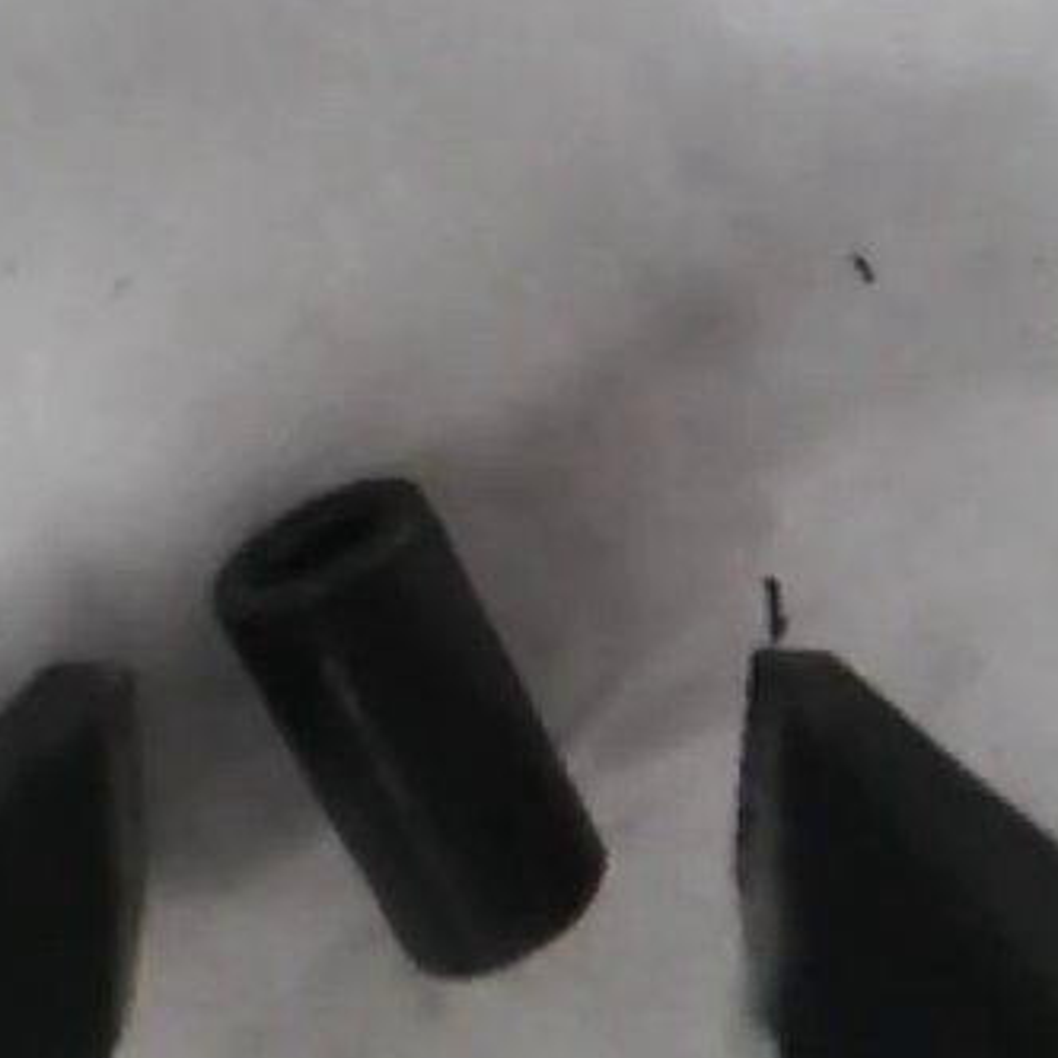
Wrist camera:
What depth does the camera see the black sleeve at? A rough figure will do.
5 in or so.
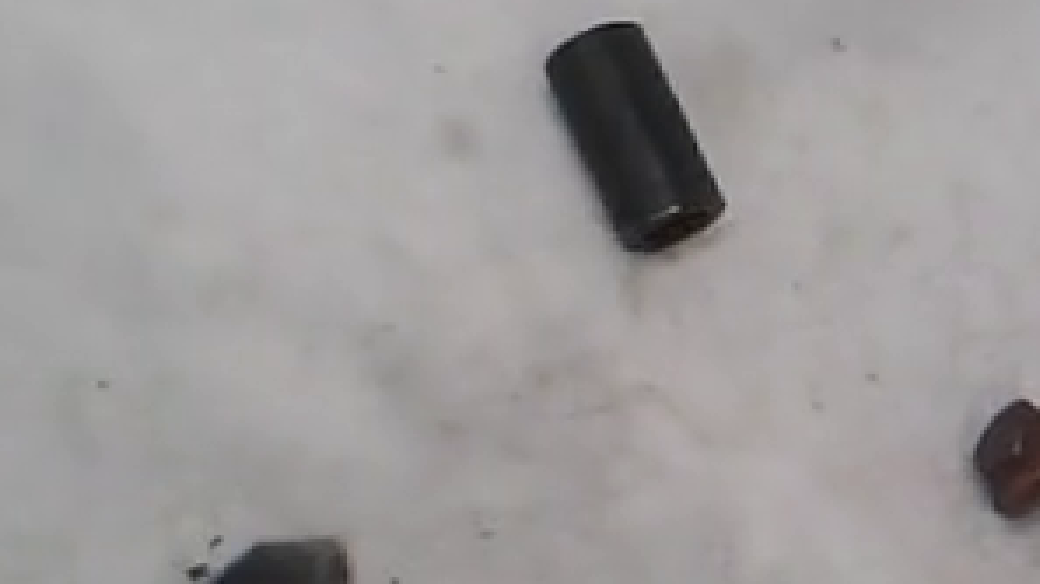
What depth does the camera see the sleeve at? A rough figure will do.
11 in or so.
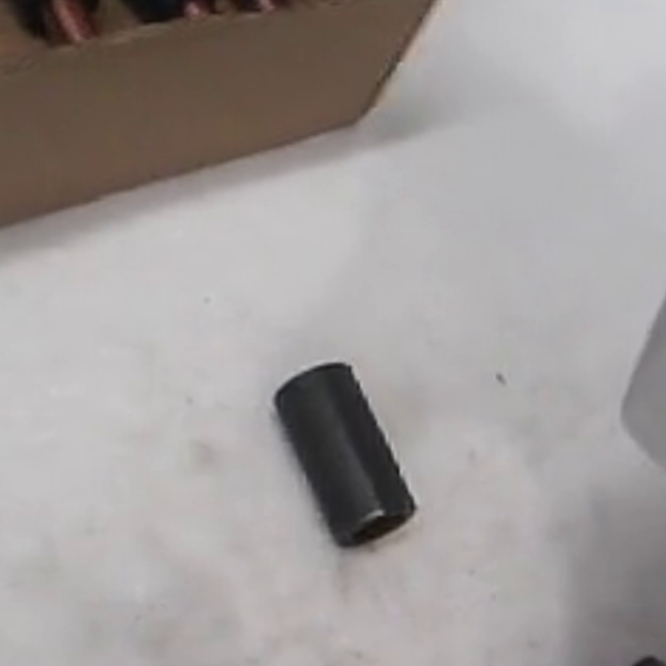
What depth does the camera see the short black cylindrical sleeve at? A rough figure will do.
11 in or so.
